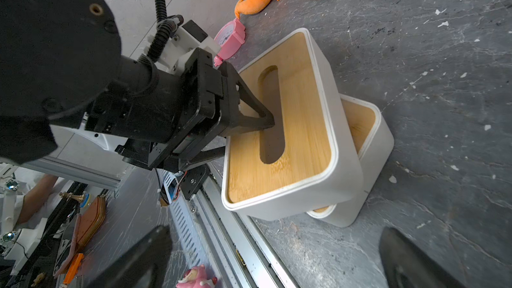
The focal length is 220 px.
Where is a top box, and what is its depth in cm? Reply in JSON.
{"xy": [301, 120], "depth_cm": 19.4}
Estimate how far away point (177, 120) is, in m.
0.170
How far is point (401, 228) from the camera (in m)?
0.210
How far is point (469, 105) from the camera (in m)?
0.224
